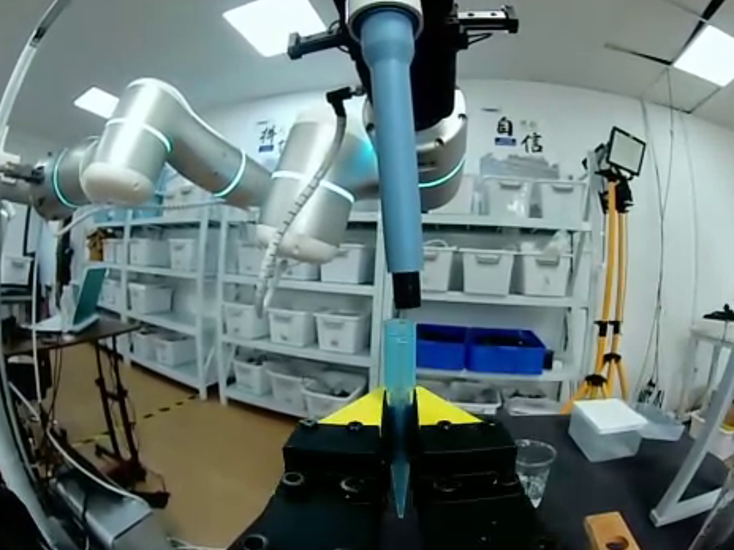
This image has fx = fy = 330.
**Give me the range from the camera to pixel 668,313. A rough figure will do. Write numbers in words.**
one hundred seventy-six centimetres

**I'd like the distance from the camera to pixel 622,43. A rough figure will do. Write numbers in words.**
one hundred twenty-nine centimetres

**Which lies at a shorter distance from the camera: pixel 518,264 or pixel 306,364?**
pixel 518,264

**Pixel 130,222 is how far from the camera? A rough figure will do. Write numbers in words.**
two hundred fifty-seven centimetres

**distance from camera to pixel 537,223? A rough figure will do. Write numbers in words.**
one hundred sixty centimetres

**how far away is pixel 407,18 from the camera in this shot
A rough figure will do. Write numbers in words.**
eight centimetres

